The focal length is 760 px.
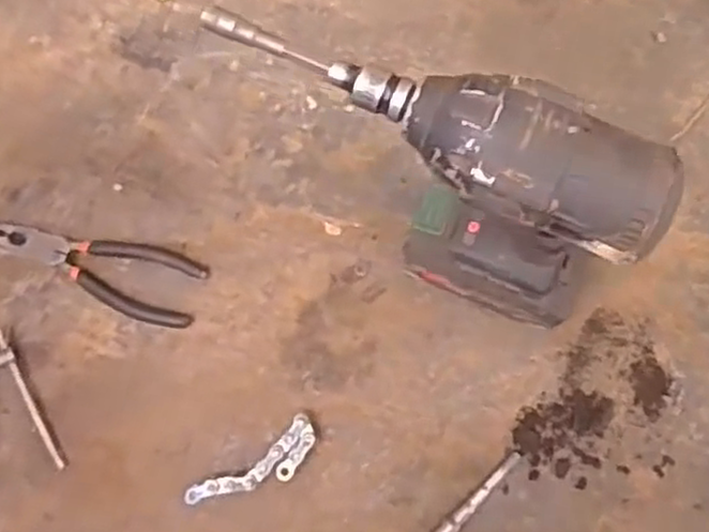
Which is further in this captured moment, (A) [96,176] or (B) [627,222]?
(A) [96,176]

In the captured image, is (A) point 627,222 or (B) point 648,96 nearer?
(A) point 627,222

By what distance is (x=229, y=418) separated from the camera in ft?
1.86

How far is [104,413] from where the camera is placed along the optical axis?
580mm

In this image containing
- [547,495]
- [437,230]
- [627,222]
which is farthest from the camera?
[547,495]

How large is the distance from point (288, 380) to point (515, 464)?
0.17 m

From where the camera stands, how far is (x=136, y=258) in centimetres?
58.7

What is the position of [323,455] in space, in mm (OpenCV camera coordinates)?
(-19, 130, 557)

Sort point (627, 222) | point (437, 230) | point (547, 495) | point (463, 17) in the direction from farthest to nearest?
1. point (463, 17)
2. point (547, 495)
3. point (437, 230)
4. point (627, 222)

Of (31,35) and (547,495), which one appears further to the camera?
(31,35)

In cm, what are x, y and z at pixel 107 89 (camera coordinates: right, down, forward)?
(-19.5, -14.3, 62.1)

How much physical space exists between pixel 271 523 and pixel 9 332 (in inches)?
9.17

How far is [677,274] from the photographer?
1.847 feet

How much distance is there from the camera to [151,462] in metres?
0.57

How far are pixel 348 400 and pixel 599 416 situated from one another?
18.1 cm

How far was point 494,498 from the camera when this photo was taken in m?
0.55

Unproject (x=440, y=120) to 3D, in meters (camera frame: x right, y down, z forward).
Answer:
(0.038, -0.064, 0.326)

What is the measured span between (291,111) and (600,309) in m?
0.28

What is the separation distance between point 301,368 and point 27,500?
20.2 centimetres

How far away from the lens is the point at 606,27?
59.7cm

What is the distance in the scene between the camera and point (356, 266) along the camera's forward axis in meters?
0.57

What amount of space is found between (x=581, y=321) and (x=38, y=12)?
19.85 inches

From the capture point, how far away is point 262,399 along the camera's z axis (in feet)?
1.86
